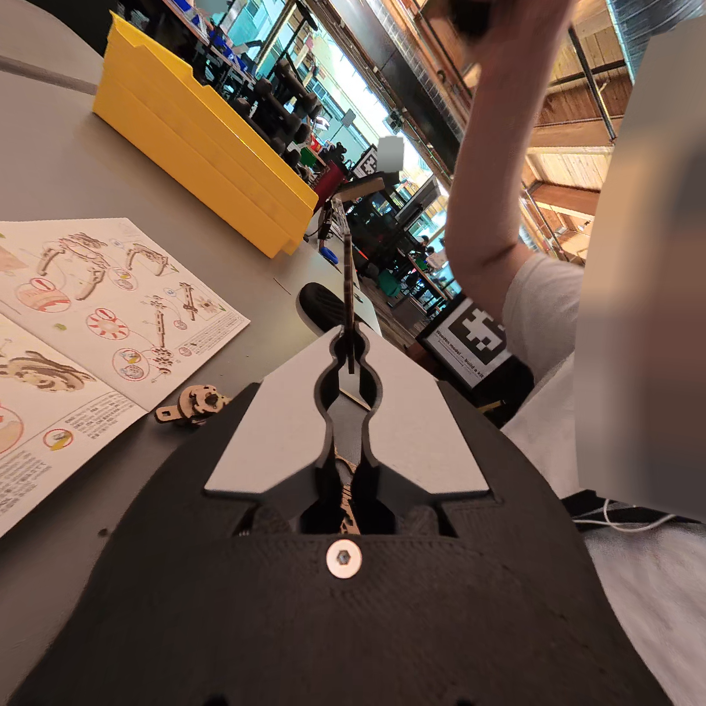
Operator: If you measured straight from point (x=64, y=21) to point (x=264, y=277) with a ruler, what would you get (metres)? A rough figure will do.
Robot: ~0.82 metres.
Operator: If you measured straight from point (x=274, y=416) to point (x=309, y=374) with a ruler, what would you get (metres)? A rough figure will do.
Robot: ~0.02 metres.
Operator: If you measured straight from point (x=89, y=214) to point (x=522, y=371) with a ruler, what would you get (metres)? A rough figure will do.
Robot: ~0.86 metres.
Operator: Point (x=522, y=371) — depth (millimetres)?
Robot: ~775 millimetres.
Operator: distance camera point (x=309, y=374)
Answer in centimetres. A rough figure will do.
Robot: ~10 centimetres.
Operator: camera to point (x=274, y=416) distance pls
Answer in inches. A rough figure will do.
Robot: ~3 inches.
